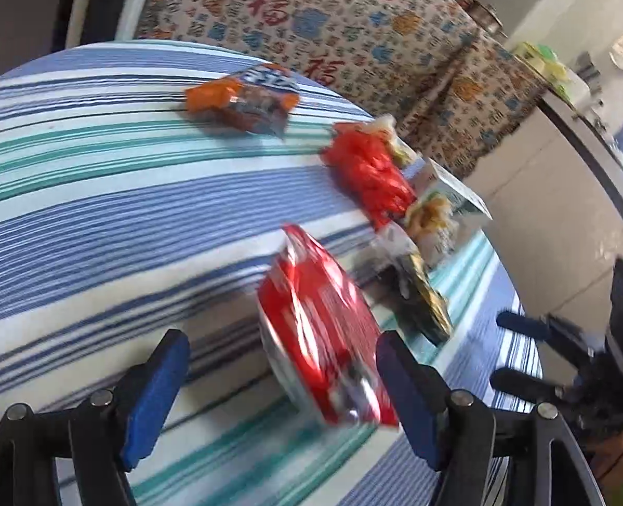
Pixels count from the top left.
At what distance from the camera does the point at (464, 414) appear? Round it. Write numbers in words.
Seven centimetres.

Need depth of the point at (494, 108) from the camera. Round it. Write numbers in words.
Eighty-one centimetres.

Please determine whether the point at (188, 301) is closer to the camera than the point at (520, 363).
Yes.

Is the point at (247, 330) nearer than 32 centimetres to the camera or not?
Yes.

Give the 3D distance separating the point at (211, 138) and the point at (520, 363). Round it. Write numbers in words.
Thirty-nine centimetres.

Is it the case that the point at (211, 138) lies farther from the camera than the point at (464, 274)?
No.

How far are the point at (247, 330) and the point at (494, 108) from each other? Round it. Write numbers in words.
One hundred three centimetres.

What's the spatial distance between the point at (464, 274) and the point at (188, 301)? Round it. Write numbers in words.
Twenty-nine centimetres.

